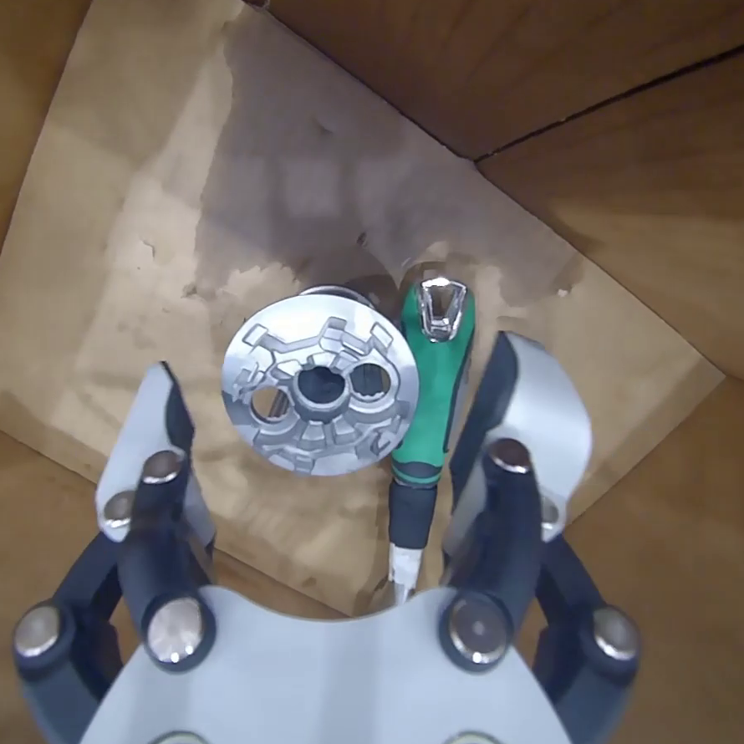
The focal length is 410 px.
1. Find which of the wheel at (320,396) and the box at (72,145) lies farther from the camera.
The box
2. For a two-finger grasp, how wide is the wheel at (320,396)? Roughly is fine.
About 6 centimetres
3. Please estimate how far the wheel at (320,396) lies from the box at (72,145). Roughly is fine.
About 14 centimetres
4. What depth would a depth sensor at the camera report for the screwdriver at (439,405)? Roughly is fine.
About 15 centimetres
